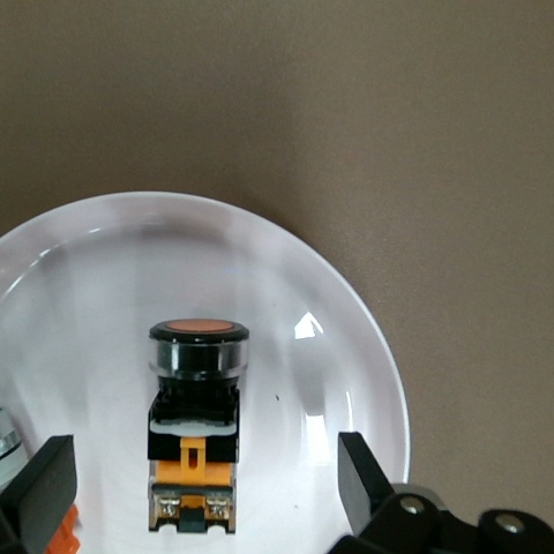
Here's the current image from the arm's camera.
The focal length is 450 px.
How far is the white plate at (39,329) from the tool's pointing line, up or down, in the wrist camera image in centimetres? Up by 3.9 centimeters.
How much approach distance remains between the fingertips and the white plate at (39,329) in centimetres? 1.5 centimeters.
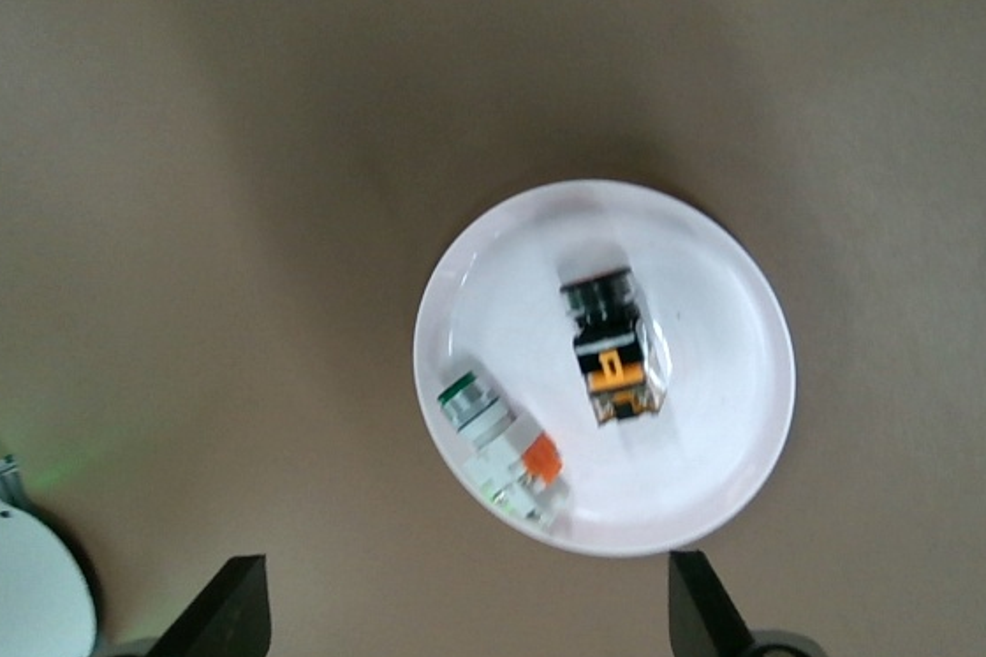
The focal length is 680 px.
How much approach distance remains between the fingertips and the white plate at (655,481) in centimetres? 17.3 centimeters.
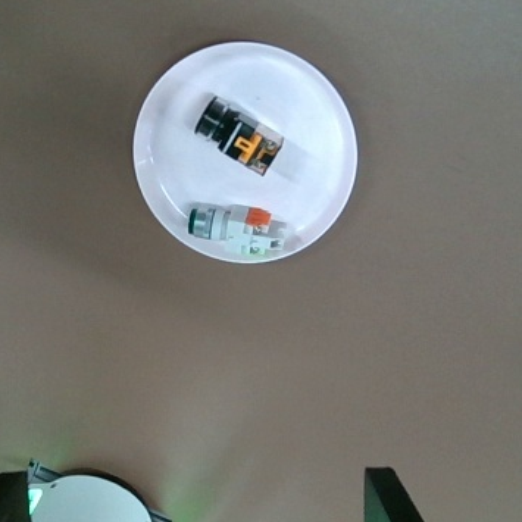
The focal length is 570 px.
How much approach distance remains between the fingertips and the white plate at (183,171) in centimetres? 34.6 centimeters.
